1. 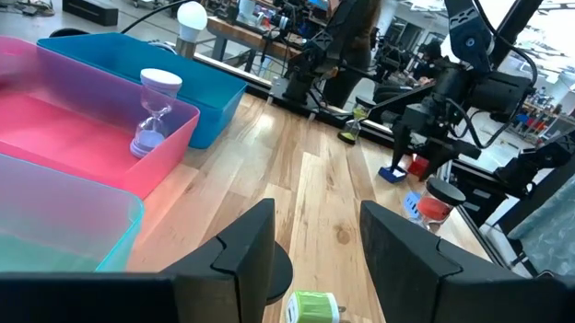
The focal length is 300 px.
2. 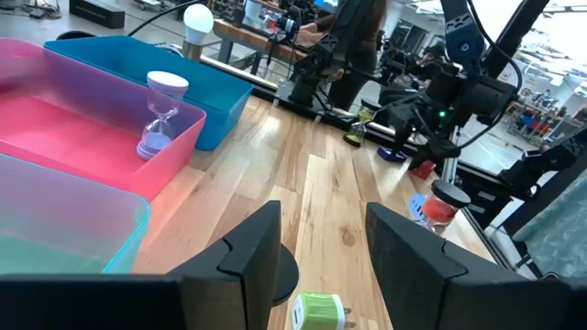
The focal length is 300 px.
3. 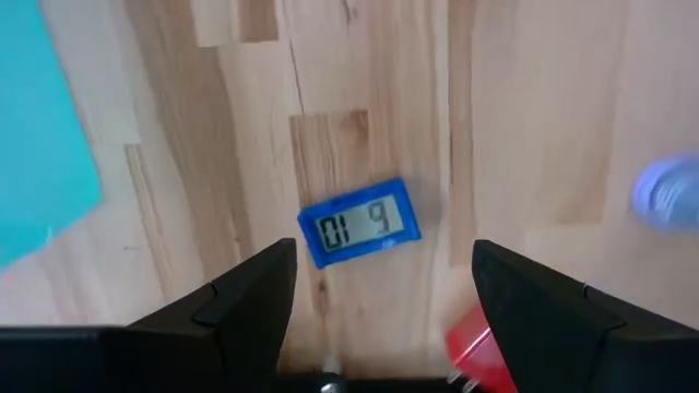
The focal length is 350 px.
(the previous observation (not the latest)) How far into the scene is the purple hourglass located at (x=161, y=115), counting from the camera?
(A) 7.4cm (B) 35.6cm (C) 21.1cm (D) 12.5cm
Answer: B
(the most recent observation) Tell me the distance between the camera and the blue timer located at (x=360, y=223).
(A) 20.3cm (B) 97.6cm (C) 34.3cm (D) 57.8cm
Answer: A
